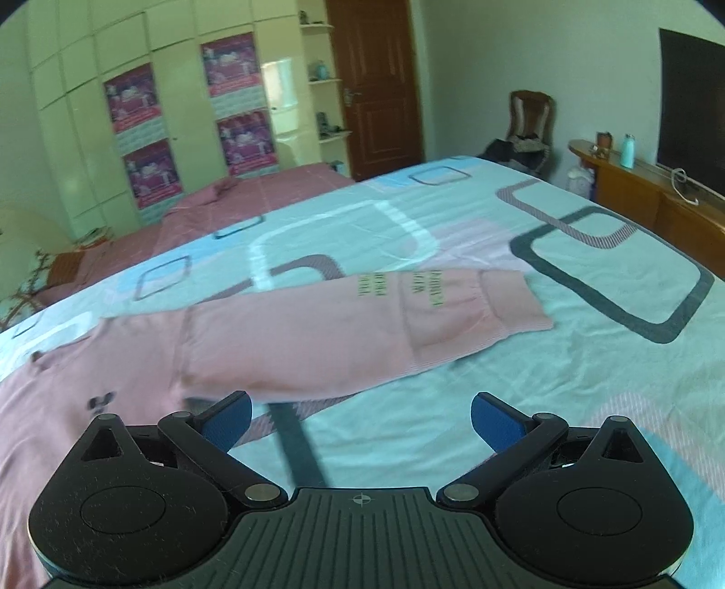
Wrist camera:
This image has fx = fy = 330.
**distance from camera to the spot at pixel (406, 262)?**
About 0.429 metres.

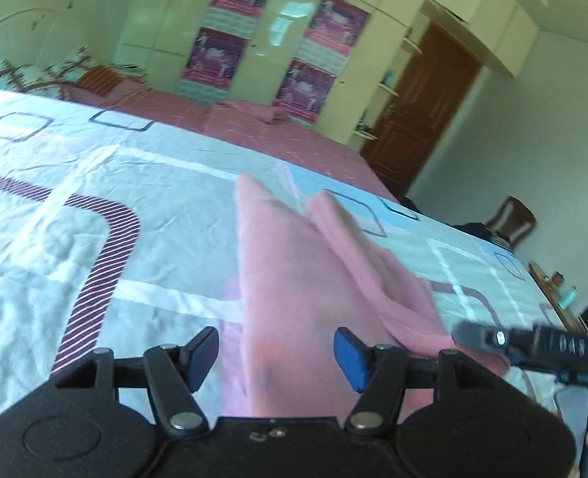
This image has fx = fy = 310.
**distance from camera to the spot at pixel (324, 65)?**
About 2.159 metres.

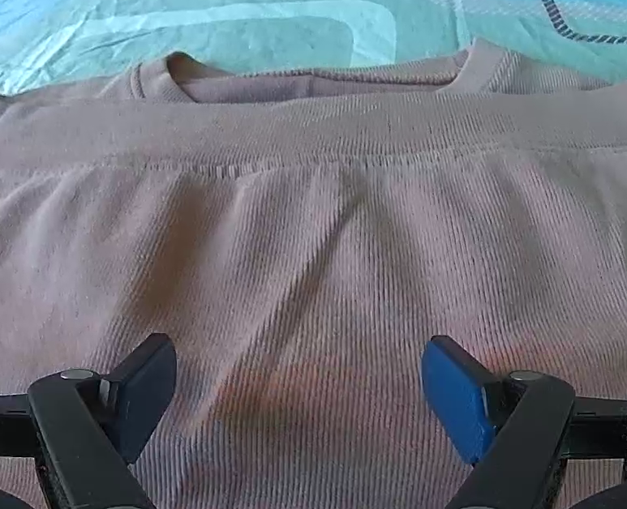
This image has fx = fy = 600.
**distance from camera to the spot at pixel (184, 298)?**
About 0.207 metres.

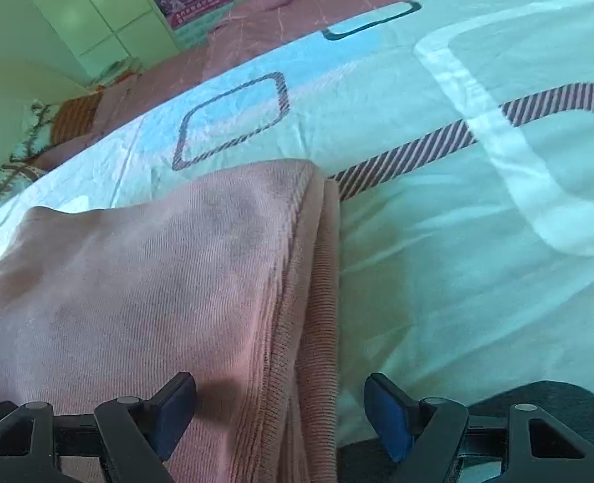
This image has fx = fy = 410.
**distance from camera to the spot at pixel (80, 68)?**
About 2.161 metres.

